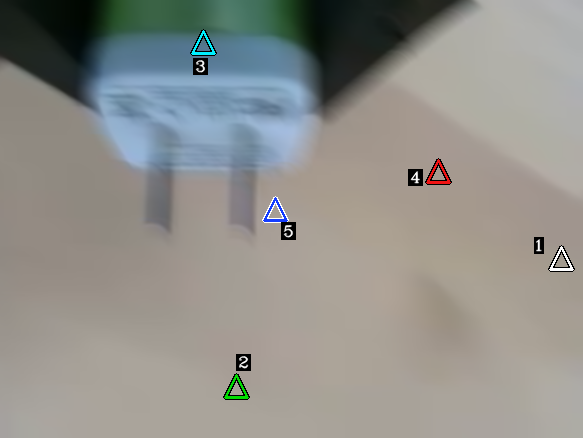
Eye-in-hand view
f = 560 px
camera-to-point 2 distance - 0.148 metres.
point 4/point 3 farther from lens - Point 4.
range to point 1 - 0.177 metres.
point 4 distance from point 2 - 0.083 metres.
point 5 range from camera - 0.152 metres.
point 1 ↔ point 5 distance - 0.092 metres.
